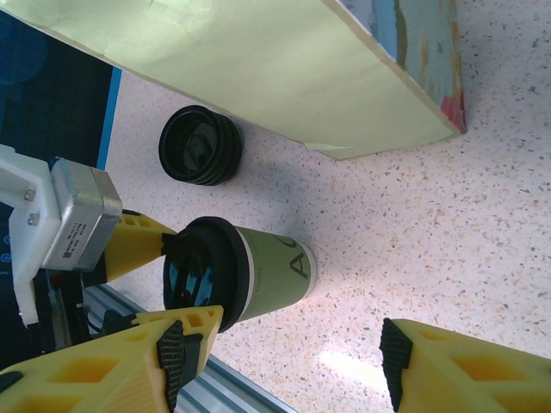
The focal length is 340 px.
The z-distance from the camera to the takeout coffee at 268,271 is 255 millimetres.
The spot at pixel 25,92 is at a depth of 654 millimetres.
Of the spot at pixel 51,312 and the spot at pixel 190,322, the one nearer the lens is the spot at pixel 51,312.
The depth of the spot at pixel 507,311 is 217 millimetres.
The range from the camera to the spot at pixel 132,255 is 257 millimetres.
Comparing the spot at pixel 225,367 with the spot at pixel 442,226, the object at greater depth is the spot at pixel 225,367.
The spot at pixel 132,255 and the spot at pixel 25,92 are 611 millimetres apart.
